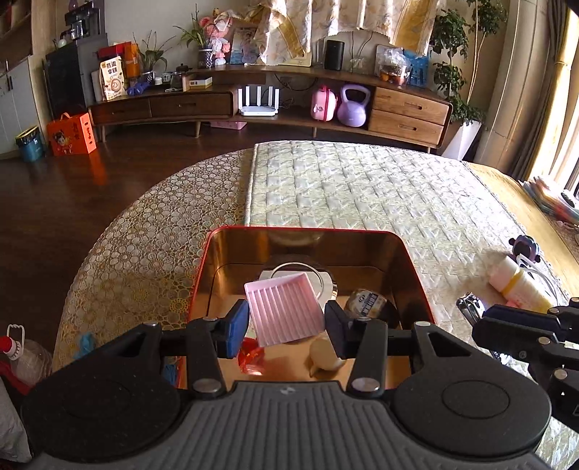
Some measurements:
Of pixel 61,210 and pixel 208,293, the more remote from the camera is pixel 61,210.
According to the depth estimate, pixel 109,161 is 1.46 m from the camera.
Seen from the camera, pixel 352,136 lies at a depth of 1.62 m.
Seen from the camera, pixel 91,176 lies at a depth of 1.33 m.
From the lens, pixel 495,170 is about 0.56 m away.
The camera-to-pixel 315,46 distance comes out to 1.39 m.
